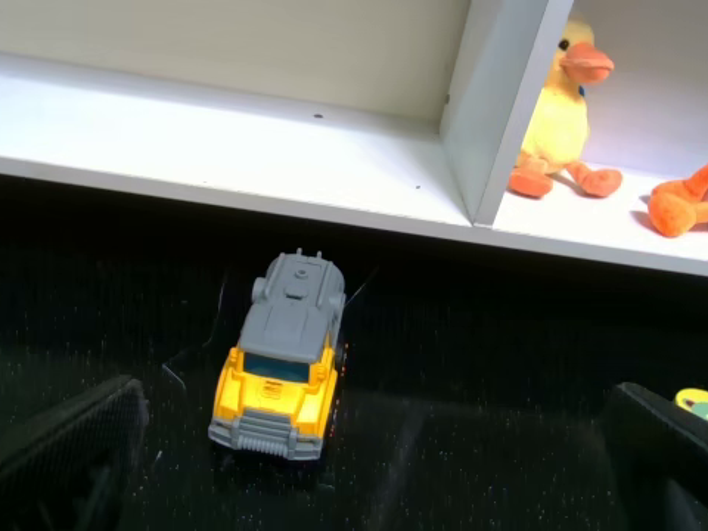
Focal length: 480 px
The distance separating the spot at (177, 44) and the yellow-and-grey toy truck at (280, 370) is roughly 34.0 centimetres.
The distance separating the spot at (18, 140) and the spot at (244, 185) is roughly 14.5 centimetres.
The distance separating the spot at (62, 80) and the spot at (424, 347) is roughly 36.9 centimetres.
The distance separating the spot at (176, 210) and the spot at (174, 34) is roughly 15.9 centimetres.
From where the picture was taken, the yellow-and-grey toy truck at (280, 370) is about 24.1 centimetres away.
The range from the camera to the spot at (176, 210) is 42.0 centimetres.
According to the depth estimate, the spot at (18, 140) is 29.5 centimetres from the camera.
